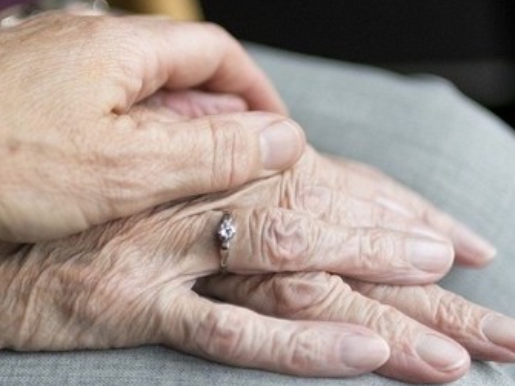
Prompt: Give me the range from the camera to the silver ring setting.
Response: 565 mm

